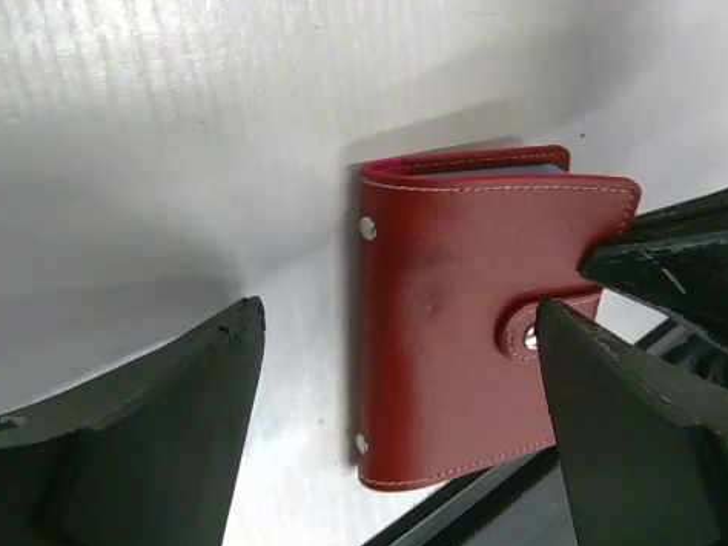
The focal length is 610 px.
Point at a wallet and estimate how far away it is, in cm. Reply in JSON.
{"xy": [473, 236], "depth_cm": 16.5}
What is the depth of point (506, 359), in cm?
18.8
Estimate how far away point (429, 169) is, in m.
0.17
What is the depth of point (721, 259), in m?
0.17
